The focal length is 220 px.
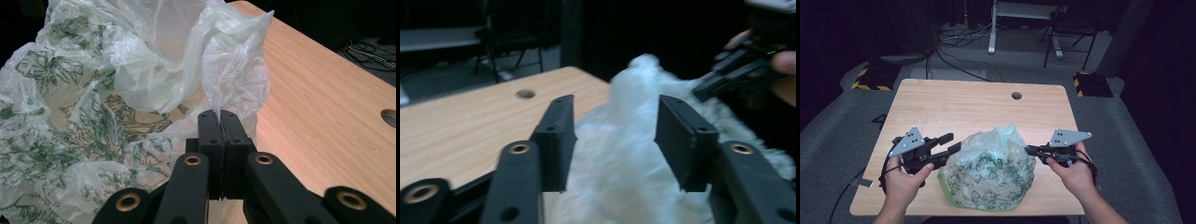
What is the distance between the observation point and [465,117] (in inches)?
17.52

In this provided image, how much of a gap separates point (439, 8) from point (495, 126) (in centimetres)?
185.8

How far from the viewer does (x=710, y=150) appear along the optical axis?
77 mm

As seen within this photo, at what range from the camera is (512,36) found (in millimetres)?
1668

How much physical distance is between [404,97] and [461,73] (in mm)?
485

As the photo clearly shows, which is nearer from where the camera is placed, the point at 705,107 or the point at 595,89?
the point at 705,107

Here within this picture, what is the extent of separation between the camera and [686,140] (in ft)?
0.265

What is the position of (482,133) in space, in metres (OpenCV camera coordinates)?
(-0.224, 0.040, 0.416)

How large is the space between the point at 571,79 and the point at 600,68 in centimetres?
86.5

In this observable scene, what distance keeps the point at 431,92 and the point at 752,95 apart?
1.946 m

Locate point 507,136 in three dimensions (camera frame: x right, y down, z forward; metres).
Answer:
(-0.176, 0.048, 0.419)

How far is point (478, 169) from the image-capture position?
0.345 metres

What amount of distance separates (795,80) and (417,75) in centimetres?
227.6

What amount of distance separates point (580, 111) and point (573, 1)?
1168 mm

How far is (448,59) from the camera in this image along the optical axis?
193.7cm

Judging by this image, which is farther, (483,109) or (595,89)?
(595,89)

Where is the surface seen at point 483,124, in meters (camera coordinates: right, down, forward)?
(-0.231, 0.026, 0.437)

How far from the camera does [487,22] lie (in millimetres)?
1686

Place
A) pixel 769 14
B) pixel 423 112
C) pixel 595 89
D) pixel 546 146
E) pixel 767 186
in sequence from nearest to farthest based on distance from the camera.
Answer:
pixel 767 186 < pixel 546 146 < pixel 769 14 < pixel 423 112 < pixel 595 89

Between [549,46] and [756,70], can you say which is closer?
[756,70]

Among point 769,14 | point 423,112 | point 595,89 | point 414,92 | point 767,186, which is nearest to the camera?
point 767,186

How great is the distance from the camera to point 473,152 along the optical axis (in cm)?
37.3

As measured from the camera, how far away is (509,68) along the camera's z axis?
6.674 feet
